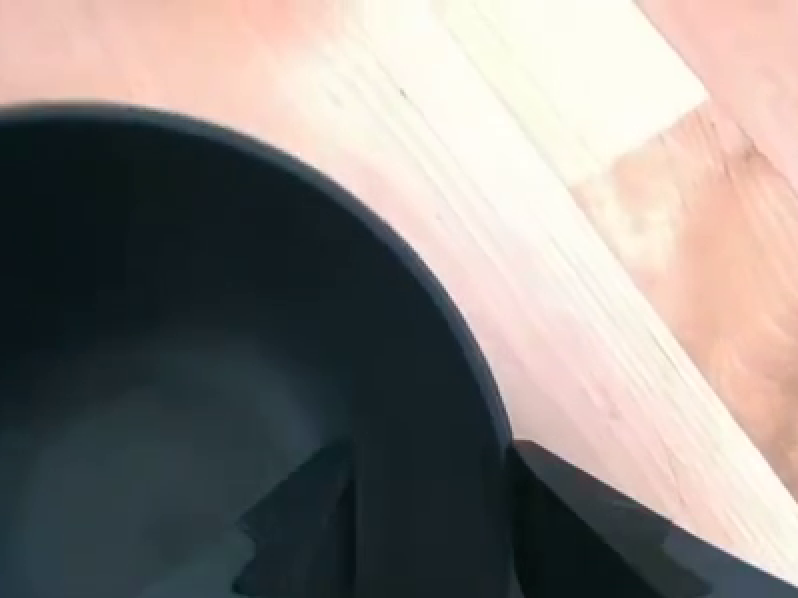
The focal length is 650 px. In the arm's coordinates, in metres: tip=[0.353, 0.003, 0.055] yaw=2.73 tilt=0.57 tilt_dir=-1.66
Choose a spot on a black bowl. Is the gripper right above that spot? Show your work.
Black bowl: at (85, 309)
Going straight down, the gripper lands at: (468, 472)
Gap right in the picture ≈ -0.089 m
Gap up in the picture ≈ 0.037 m
Picture right, in the arm's axes = (cos(yaw), sin(yaw)) = (cos(2.73), sin(2.73)) = (-0.916, 0.400)
Picture up, in the arm's axes = (-sin(yaw), cos(yaw)) = (-0.400, -0.916)
Move = gap right × picture right + gap up × picture up = -0.089 × (-0.916, 0.400) + 0.037 × (-0.400, -0.916) = (0.067, -0.069) m
Goal = tip + move = (0.353, 0.003) + (0.067, -0.069) = (0.420, -0.066) m
Length of the move = √(0.067² + (-0.069)²) = 0.096 m
Lined up (within 0.02 m)? 0.096 ≥ 0.02, so no
